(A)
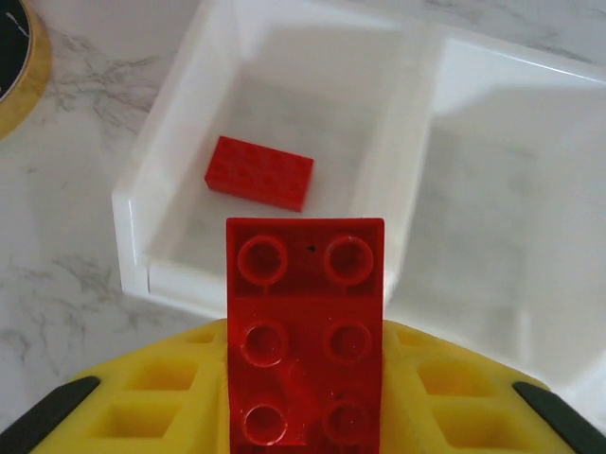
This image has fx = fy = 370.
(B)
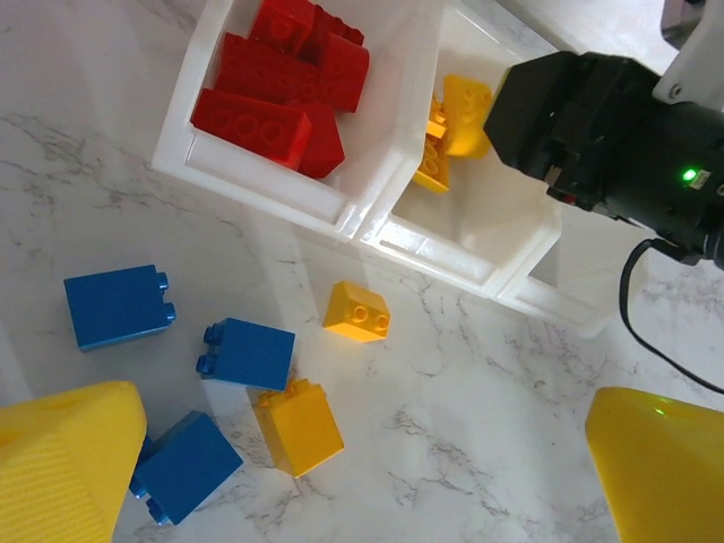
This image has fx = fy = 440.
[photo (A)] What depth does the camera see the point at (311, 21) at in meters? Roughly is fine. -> 0.21 m
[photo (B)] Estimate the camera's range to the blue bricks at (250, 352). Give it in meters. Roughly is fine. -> 0.23 m
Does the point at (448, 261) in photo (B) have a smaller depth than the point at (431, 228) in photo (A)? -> No
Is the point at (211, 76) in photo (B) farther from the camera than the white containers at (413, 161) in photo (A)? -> Yes
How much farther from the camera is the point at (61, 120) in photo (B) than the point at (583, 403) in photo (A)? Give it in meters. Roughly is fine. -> 0.05 m
